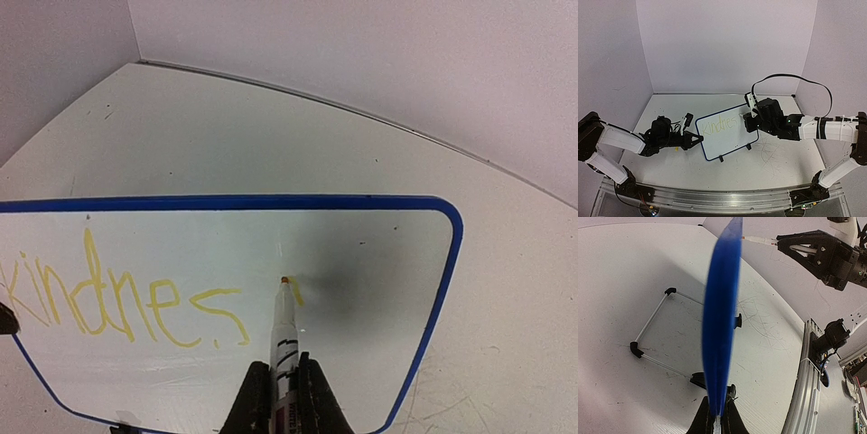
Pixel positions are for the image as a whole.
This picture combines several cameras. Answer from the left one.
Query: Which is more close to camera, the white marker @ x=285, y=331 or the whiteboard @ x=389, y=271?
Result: The white marker
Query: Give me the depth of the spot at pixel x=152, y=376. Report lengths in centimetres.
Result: 18 centimetres
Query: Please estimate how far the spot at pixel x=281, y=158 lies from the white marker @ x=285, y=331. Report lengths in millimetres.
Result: 348 millimetres
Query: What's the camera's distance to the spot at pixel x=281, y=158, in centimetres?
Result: 43 centimetres
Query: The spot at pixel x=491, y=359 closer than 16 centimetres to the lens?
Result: No
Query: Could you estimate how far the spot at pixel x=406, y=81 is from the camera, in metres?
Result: 0.45 metres
